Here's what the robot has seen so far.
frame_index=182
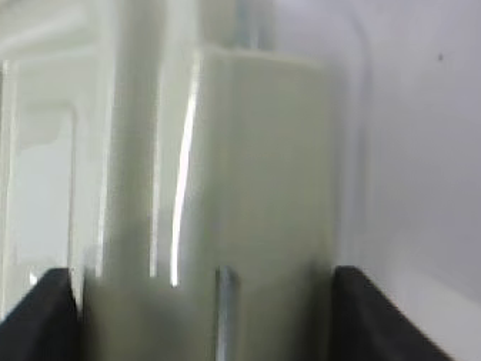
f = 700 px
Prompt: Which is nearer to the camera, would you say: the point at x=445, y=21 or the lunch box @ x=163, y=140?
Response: lunch box @ x=163, y=140

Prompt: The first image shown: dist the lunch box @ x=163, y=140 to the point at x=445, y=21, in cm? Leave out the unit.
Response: 7.0

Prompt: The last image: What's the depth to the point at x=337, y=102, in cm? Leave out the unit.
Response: 16.1

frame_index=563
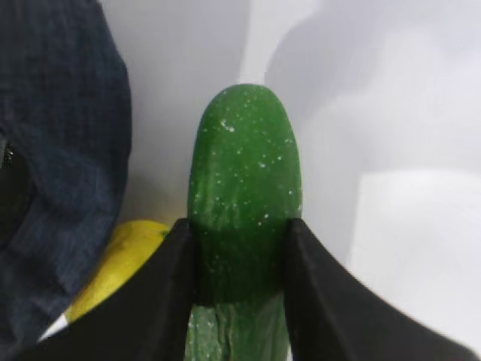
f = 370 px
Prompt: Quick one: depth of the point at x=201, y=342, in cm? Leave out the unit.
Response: 10.9

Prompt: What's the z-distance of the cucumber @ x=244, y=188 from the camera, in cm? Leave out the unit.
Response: 10.5

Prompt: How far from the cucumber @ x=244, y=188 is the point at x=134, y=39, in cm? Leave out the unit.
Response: 13.5

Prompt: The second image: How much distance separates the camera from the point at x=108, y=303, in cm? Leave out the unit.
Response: 7.3

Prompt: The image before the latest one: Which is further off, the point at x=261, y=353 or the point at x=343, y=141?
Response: point at x=343, y=141

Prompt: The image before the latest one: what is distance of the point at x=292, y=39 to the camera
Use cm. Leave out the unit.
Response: 17.4

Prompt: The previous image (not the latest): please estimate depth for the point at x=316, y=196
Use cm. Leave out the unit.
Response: 10.5

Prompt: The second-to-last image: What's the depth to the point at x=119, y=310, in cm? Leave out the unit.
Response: 10.3

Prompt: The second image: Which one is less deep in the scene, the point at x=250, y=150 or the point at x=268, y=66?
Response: point at x=250, y=150

